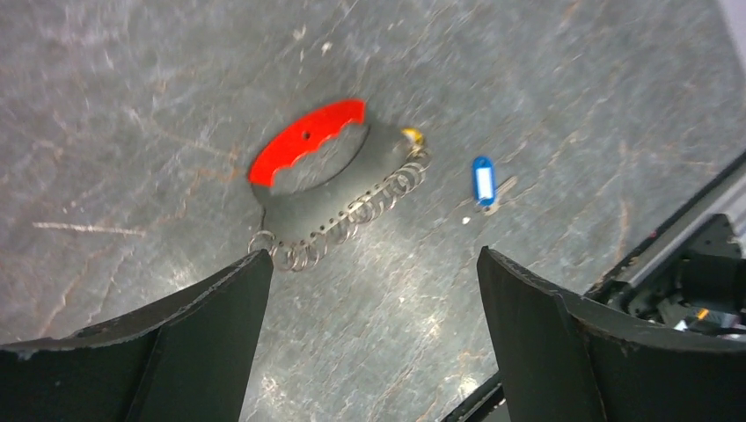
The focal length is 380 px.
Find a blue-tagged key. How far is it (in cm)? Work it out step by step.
Position in the image: (483, 169)
Opposite edges: (482, 156), (486, 205)
Span in the image = sqrt((486 - 482)**2 + (205 - 156)**2) = 49 px
True span ~ 4.9 cm
Depth = focal length * true span / span in the image = 380 * 4.9 / 49 = 38.0 cm
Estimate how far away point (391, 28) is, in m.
0.345
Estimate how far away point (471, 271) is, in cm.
37.3
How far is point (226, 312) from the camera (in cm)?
10.5
